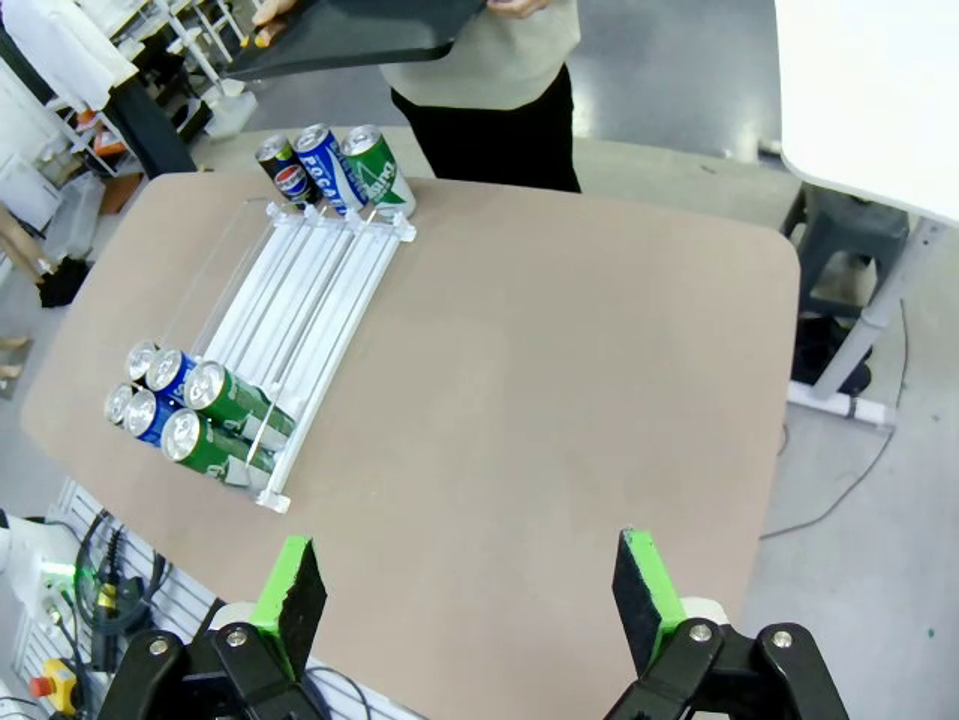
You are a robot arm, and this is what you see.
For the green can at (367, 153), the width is 5.1 cm.
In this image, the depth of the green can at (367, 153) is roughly 58.5 cm.
